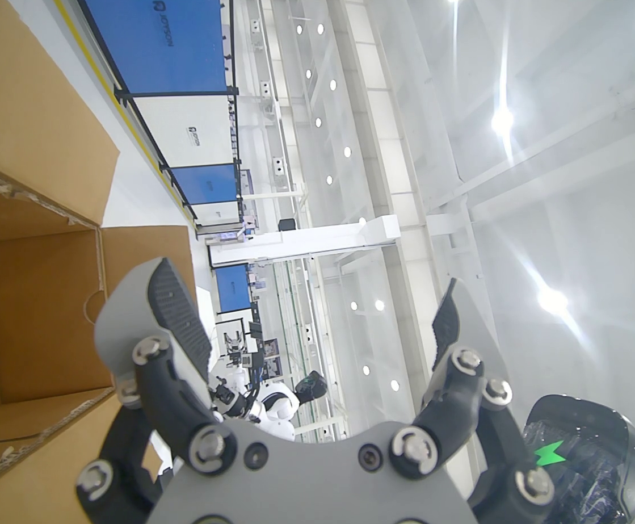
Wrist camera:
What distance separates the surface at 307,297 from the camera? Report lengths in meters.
7.687 m.
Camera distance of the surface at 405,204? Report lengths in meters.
5.309 m.
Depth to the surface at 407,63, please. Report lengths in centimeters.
501.8 cm.
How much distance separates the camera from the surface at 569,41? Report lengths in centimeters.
287.0 cm.
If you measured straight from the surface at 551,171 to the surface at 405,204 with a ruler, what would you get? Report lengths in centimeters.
231.3 cm.
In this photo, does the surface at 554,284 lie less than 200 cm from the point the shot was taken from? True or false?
False.
